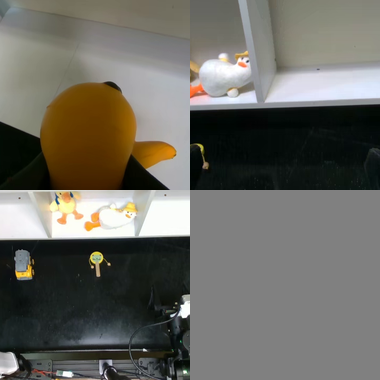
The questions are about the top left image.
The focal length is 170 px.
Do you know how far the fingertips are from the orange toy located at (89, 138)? 1.2 in
